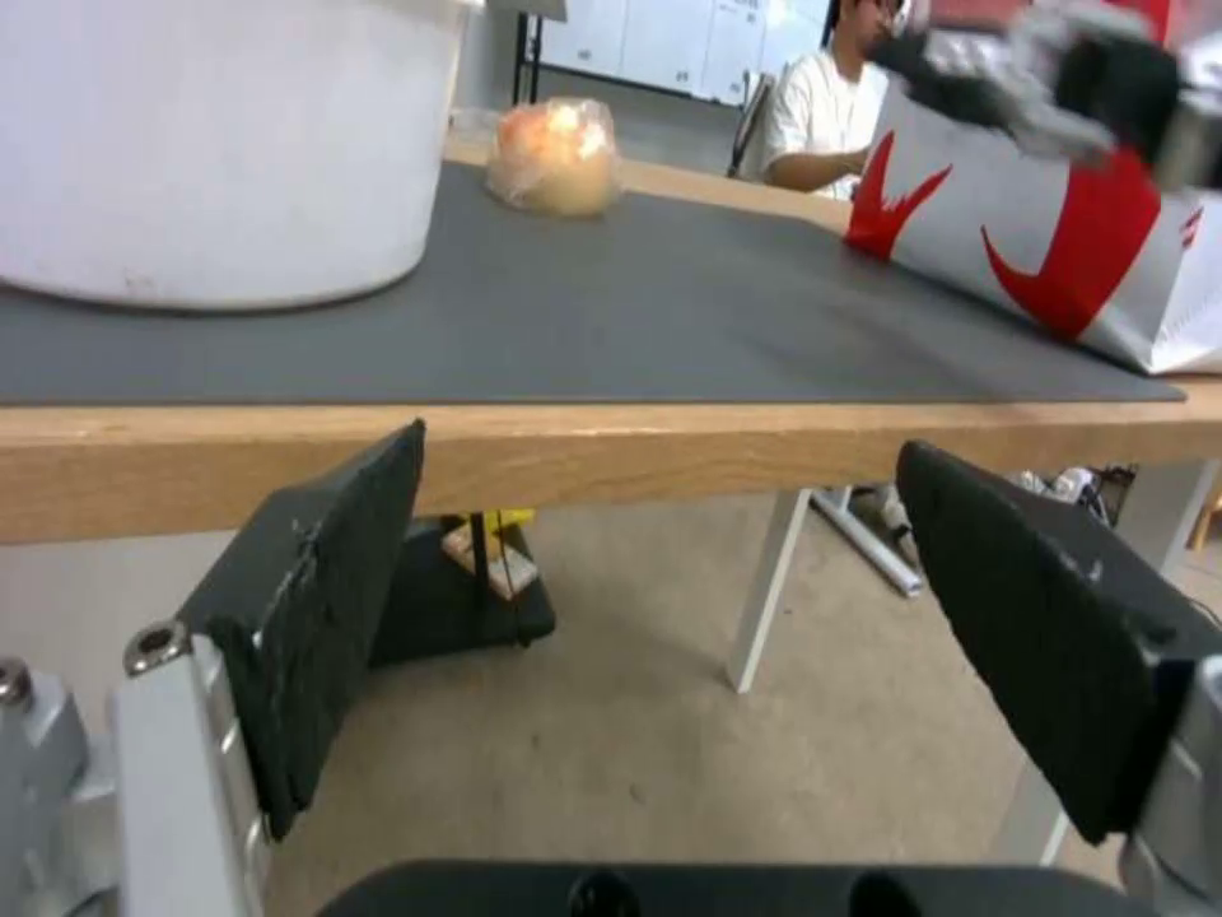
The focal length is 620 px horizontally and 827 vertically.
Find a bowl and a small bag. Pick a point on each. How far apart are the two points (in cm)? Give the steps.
Bowl: at (215, 139), depth ≈ 18.8 cm
Small bag: at (556, 158), depth ≈ 43.9 cm
Gap across the image ≈ 12.2 cm
Depth gap = 43.9 − 18.8 = 25.1 cm
Distance = √(gap across the image² + depth gap²) = √(12.2² + 25.1²) = 27.9 cm
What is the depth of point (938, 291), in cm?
53.7
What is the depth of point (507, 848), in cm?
97.0
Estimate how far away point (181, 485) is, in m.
0.168
